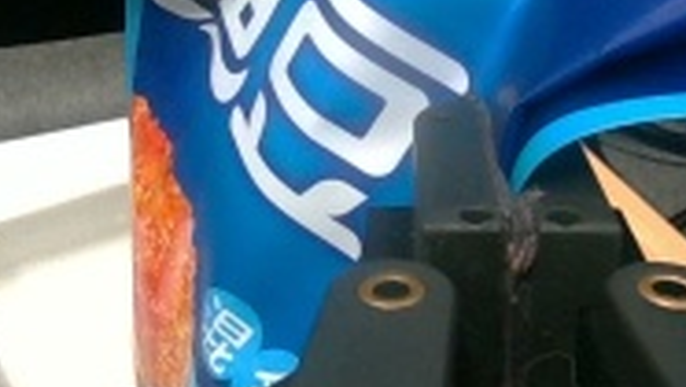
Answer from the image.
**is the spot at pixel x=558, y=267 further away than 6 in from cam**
no

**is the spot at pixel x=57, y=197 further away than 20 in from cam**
no

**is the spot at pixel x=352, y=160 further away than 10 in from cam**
no

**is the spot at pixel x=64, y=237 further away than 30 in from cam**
no

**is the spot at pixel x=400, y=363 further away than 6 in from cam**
no

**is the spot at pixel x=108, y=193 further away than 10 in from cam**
yes

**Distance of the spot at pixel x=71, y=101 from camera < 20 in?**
no

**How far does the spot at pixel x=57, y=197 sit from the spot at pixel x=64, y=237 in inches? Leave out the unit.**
0.9

